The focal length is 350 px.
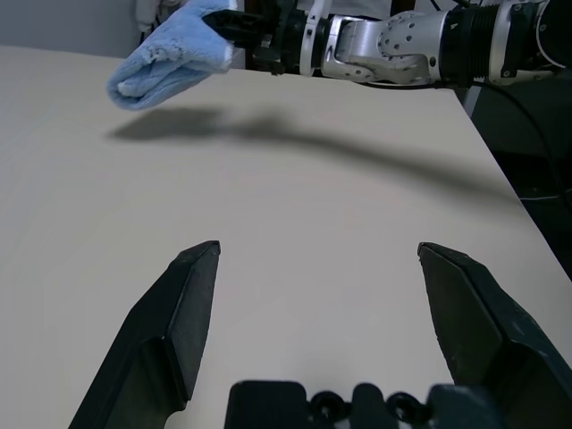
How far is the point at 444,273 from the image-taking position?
99 mm

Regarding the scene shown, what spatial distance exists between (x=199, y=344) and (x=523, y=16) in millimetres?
343

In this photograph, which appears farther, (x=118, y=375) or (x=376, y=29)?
(x=376, y=29)

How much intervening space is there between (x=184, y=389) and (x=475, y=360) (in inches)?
2.65

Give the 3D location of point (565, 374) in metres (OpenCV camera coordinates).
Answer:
(0.050, 0.028, 0.062)

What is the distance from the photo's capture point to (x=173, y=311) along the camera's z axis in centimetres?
7.9

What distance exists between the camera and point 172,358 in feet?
0.25

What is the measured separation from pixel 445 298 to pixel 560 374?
0.118 feet

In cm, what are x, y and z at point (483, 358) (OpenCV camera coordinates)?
(4.3, 3.1, 7.7)

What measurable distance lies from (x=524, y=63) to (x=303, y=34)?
0.20m

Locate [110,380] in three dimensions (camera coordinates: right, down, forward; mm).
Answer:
(-32, 30, 63)

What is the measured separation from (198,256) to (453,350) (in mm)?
73

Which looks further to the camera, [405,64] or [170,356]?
[405,64]

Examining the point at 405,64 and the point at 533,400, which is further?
the point at 405,64

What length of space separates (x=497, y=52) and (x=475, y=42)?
2.0 cm

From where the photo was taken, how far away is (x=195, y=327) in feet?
0.30

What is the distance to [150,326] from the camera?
0.07m

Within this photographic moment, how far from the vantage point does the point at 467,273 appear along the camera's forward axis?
0.09 m

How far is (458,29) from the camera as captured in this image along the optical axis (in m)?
0.30

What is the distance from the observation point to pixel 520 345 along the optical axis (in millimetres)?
68

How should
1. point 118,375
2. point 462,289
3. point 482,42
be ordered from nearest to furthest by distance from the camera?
point 118,375 < point 462,289 < point 482,42

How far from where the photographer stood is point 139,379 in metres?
0.07

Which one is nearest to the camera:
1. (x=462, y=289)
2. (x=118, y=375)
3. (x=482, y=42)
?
(x=118, y=375)
